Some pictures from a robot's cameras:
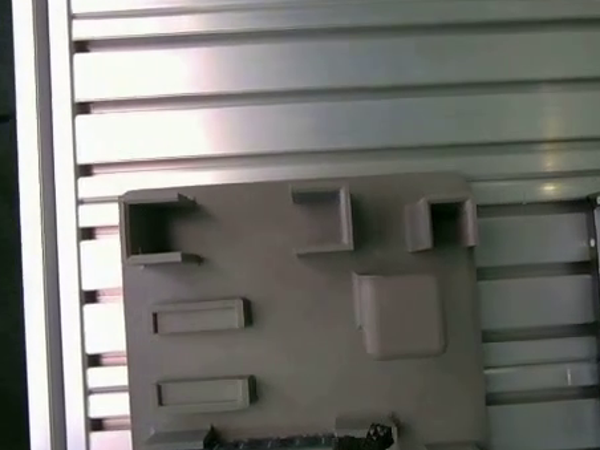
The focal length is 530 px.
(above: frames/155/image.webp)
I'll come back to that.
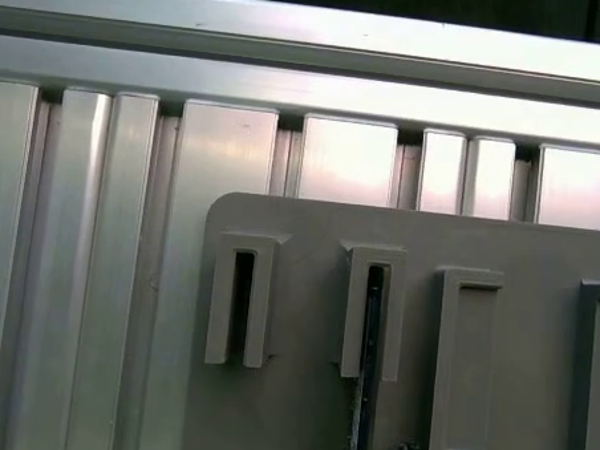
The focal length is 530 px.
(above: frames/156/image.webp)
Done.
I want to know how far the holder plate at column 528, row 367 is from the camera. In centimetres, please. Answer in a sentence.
From where the picture was taken, the holder plate at column 528, row 367 is about 16 cm away.
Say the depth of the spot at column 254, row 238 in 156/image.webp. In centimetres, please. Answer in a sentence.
Looking through the camera, the spot at column 254, row 238 in 156/image.webp is about 14 cm away.
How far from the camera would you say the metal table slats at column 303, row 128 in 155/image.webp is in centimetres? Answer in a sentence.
The z-distance from the camera to the metal table slats at column 303, row 128 in 155/image.webp is 34 cm.
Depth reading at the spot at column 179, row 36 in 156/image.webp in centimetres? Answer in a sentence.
In camera coordinates, the spot at column 179, row 36 in 156/image.webp has a depth of 18 cm.
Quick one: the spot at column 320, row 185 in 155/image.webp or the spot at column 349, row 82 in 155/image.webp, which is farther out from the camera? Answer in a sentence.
In terms of distance to the camera, between the spot at column 349, row 82 in 155/image.webp and the spot at column 320, row 185 in 155/image.webp the larger belongs to the spot at column 349, row 82 in 155/image.webp.
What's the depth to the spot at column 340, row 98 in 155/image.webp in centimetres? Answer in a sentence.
Relative to the camera, the spot at column 340, row 98 in 155/image.webp sits at a depth of 34 cm.
